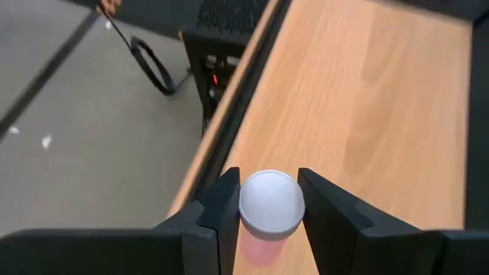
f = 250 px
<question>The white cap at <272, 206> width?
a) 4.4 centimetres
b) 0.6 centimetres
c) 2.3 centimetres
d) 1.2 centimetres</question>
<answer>c</answer>
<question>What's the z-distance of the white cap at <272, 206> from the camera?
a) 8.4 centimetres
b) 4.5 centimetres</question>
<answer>a</answer>
